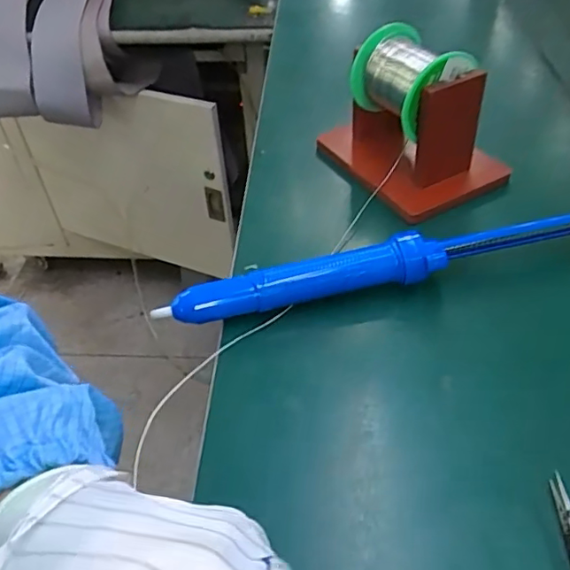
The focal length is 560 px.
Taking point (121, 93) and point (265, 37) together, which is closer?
point (265, 37)

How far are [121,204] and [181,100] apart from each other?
0.825 ft

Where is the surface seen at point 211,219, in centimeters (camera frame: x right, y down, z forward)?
(-14.0, -12.3, 106.4)

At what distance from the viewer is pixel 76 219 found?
1.25m

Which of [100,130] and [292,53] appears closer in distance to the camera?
[292,53]

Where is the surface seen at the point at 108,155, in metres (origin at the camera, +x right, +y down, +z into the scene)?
(-0.317, -0.233, 1.008)

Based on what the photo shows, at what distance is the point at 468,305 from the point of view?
35.8 centimetres

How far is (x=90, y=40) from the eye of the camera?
90.0cm

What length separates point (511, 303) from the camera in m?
0.37

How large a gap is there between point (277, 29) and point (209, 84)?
502 millimetres

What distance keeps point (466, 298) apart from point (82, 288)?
1.28 m

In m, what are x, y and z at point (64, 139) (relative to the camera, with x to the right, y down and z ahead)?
(-0.400, -0.264, 1.017)

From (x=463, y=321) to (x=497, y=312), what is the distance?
0.086 feet

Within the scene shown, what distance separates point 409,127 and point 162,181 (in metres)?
0.68

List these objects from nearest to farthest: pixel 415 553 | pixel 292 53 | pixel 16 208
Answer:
1. pixel 415 553
2. pixel 292 53
3. pixel 16 208

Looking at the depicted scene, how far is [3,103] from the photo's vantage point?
0.95m

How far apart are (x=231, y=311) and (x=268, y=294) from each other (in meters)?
0.03

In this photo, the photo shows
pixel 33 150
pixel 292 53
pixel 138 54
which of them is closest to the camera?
pixel 292 53

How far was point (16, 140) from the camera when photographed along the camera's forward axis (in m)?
1.08

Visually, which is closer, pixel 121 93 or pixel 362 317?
pixel 362 317

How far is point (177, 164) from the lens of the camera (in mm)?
999

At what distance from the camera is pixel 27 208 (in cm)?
133.1

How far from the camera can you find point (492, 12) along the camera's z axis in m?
0.89
